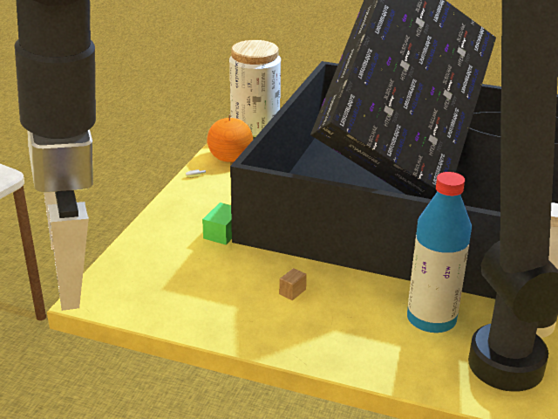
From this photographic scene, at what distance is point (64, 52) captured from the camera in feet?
1.831

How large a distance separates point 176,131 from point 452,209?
2.547 meters

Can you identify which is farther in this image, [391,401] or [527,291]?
[391,401]

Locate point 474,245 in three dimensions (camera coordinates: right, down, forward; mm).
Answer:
(239, 44, 998)

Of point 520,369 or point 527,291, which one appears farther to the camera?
point 520,369

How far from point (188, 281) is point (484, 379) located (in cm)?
38.7

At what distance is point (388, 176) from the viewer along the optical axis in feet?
3.500

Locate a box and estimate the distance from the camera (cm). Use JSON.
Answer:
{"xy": [405, 92], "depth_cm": 106.6}

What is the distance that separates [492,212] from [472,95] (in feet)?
0.712

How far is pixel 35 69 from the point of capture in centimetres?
56.0

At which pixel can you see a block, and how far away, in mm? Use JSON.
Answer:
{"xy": [218, 224], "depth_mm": 1112}

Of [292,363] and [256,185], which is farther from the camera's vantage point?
[256,185]

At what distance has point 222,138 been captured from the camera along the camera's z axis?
1.285 metres

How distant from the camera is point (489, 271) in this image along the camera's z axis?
33.82 inches

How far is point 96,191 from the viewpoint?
292.6cm

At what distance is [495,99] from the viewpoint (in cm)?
130.4

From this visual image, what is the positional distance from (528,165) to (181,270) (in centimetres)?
49.6

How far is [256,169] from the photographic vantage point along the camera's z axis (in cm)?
105.8

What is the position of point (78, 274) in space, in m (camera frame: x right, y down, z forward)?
(-0.157, 0.051, 0.640)
